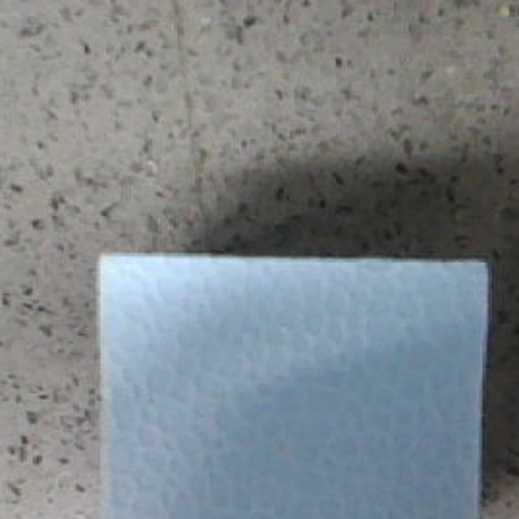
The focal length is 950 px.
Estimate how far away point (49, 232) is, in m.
0.208
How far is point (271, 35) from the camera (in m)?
0.204
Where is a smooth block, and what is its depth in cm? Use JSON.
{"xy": [296, 398], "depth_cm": 14.7}
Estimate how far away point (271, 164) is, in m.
0.205
